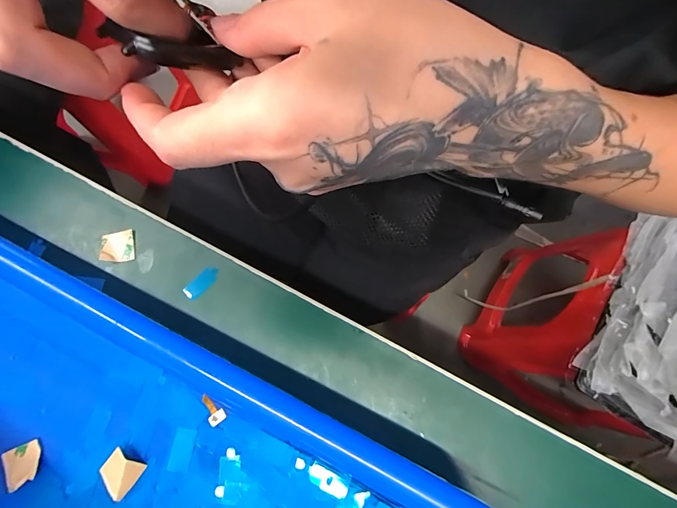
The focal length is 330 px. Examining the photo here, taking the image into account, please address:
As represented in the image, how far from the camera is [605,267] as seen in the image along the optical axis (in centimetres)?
52.4

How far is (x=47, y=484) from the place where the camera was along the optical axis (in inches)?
5.13

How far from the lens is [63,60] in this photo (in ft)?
0.382

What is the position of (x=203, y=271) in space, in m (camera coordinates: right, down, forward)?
(-0.065, 0.009, 0.159)

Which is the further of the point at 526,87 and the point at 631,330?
the point at 631,330

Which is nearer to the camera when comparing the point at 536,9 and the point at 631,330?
the point at 536,9

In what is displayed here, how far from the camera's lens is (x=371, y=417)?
0.466 feet

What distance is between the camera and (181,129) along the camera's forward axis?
113 mm

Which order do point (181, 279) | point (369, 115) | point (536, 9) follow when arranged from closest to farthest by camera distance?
point (369, 115)
point (181, 279)
point (536, 9)

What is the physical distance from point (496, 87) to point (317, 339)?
11.9cm

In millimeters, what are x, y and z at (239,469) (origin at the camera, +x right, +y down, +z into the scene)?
(-38, 84, 129)

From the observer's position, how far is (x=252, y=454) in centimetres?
13.1

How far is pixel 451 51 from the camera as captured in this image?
0.339ft

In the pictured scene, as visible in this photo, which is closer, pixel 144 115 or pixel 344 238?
pixel 144 115

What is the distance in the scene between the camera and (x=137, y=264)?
0.527 feet

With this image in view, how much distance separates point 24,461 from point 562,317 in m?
0.656

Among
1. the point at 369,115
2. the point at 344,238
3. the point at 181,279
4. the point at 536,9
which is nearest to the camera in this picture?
the point at 369,115

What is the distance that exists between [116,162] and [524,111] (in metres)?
0.992

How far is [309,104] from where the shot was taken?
0.100m

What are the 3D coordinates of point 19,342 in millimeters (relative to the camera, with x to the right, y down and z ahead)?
(-142, 39, 148)

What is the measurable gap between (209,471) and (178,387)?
3.5 cm

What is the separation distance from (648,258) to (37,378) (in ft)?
1.959

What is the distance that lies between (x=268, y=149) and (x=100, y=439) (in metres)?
0.135
